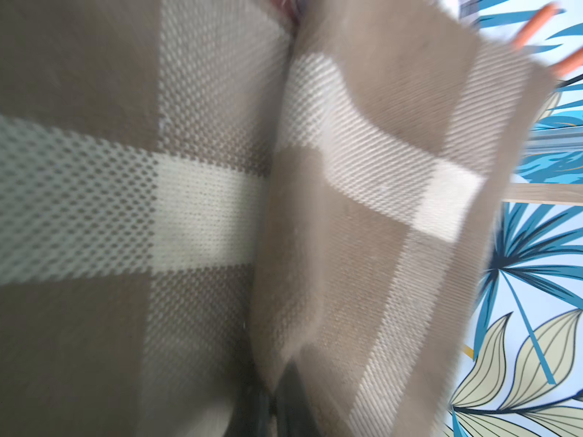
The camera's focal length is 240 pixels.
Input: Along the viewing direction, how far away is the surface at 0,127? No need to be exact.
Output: 4 cm
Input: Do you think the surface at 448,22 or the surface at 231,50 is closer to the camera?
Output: the surface at 231,50
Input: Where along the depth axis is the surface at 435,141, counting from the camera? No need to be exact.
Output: 11 cm
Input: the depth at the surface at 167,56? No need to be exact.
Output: 6 cm
